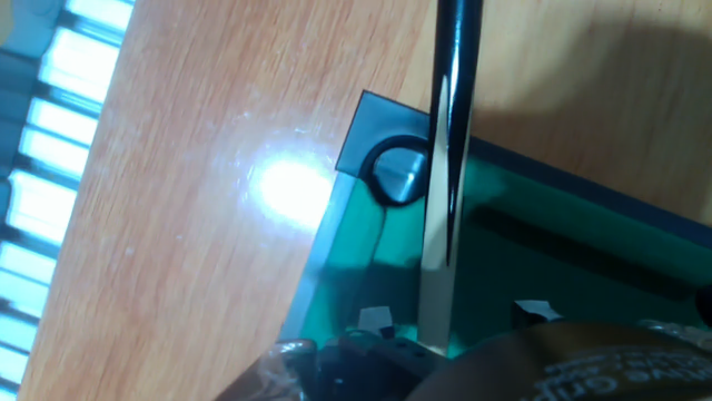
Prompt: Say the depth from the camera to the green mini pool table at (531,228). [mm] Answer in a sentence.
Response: The range from the camera to the green mini pool table at (531,228) is 246 mm.

